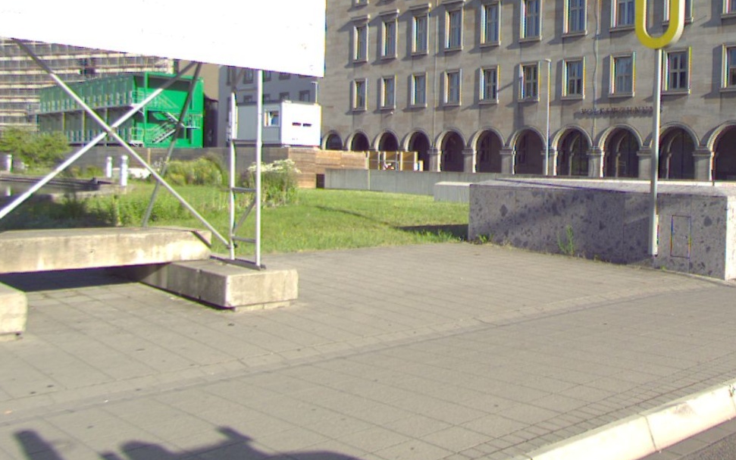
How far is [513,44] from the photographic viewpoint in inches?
1927

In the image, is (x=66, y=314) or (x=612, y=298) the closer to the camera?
(x=66, y=314)

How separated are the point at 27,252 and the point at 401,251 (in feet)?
19.3

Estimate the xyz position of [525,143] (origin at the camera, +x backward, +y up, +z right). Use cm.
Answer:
(-5321, 598, 1139)

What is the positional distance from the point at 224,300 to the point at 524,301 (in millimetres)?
3135

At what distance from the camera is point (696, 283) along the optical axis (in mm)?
9908

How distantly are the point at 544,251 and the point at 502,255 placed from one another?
93cm

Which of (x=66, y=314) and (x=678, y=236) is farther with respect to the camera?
(x=678, y=236)

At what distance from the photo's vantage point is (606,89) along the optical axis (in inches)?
1710

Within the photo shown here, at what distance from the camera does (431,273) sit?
10023mm

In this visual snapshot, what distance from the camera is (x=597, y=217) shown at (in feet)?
39.9

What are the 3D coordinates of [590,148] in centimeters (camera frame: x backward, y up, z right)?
(-4434, 475, 1361)

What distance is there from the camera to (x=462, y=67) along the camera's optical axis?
5262cm

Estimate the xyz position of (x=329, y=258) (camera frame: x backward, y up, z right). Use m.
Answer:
(-11.16, -0.39, -0.52)

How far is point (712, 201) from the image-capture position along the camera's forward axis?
10590 millimetres

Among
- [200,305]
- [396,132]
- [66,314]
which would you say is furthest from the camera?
[396,132]

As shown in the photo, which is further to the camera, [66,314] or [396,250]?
[396,250]

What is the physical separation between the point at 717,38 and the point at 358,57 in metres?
30.9

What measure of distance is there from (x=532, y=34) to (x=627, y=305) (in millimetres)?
42289

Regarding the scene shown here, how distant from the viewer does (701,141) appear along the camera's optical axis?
38766mm

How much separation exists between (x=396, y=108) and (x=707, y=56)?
84.6 ft

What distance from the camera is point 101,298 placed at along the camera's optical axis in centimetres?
795

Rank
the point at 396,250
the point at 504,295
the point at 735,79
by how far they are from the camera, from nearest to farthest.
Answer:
the point at 504,295, the point at 396,250, the point at 735,79
